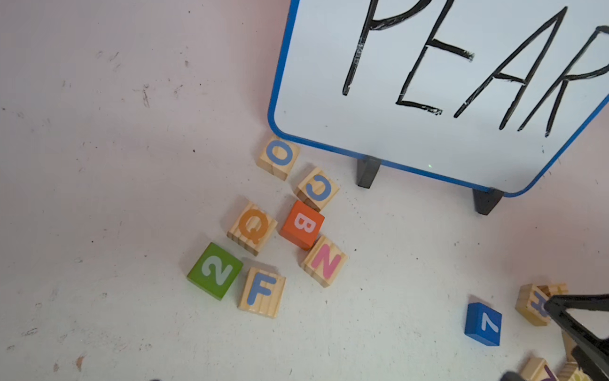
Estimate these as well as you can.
**Question:** Estimate the camera's range to the spot at <298, 309>.
A: 0.39 m B: 0.17 m C: 0.26 m D: 0.11 m
**Answer:** C

**Question:** I want to know how far the spot at <33, 125> is from the camera.
A: 0.39 m B: 0.25 m C: 0.61 m
**Answer:** B

**Question:** the spot at <475, 290> further than 0.2 m from cam
A: No B: Yes
**Answer:** B

**Question:** Would you say the spot at <316, 194> sits under 0.4 m away from the camera?
A: No B: Yes
**Answer:** B

**Question:** Guess how far the spot at <140, 215> is from the lens.
A: 0.03 m B: 0.12 m C: 0.25 m D: 0.06 m
**Answer:** C

**Question:** From where this photo was taken, how far away is the spot at <147, 169>?
A: 0.27 m B: 0.16 m
**Answer:** A

**Question:** Checking: how far is the spot at <402, 142> from my camera right now?
A: 0.30 m B: 0.60 m
**Answer:** A

